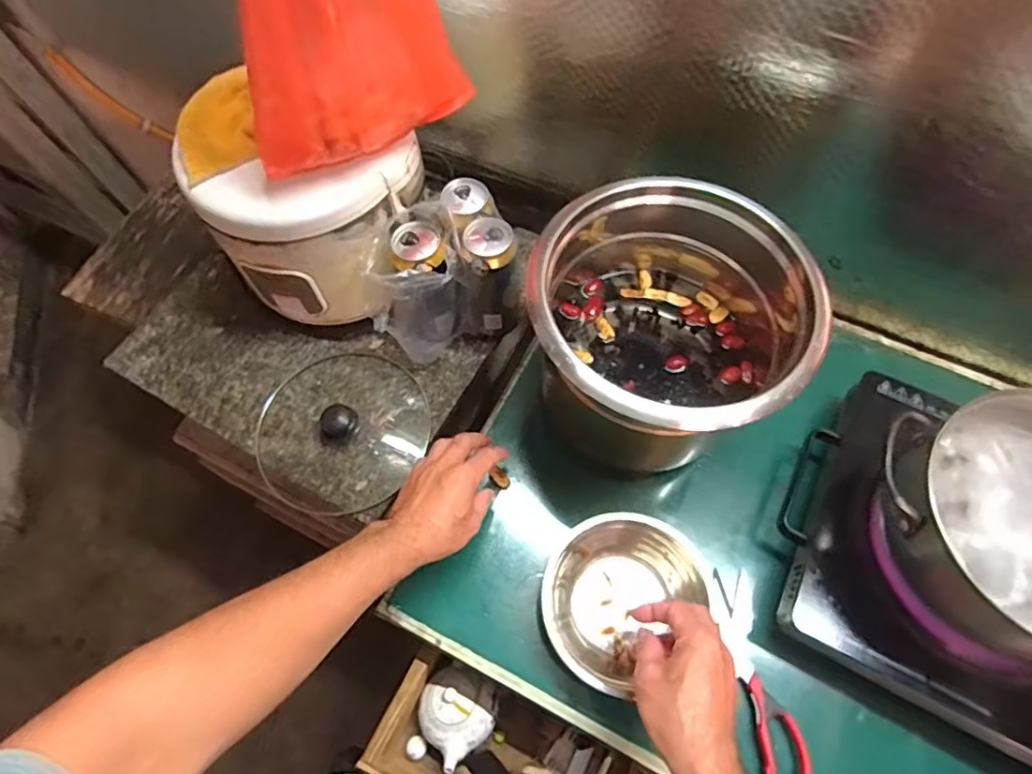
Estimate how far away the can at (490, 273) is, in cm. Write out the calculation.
Opposite edges: (486, 215), (500, 331)
Actual size ≈ 14.1 cm
Size in the image = √((500 − 486)² + (331 − 215)²) = 117 px
Focal length ≈ 570 px
Depth = focal length × actual size ÷ size in the image = 570 × 14.1 ÷ 117 = 68.7 cm
